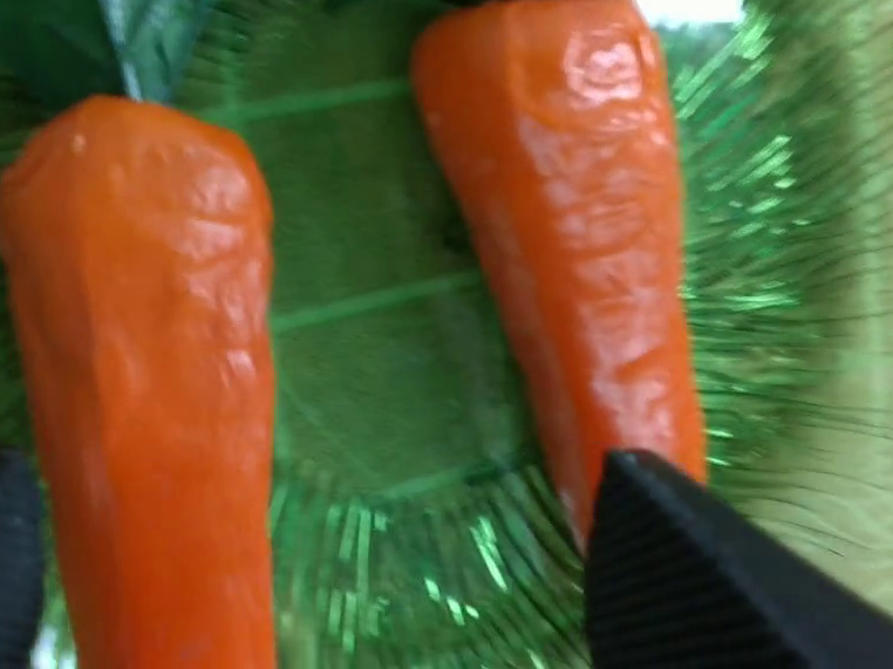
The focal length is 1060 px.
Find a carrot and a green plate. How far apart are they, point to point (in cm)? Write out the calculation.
Carrot: pixel (540, 81), depth ≈ 16.7 cm
Green plate: pixel (847, 11), depth ≈ 22.7 cm
Difference across the image ≈ 8.3 cm
Depth difference = 22.7 − 16.7 = 6.0 cm
Total distance = √(difference across the image² + depth difference²) = √(8.3² + 6.0²) = 10.2 cm
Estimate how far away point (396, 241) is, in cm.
20.2
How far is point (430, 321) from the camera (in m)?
0.21
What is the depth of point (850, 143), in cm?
23.7
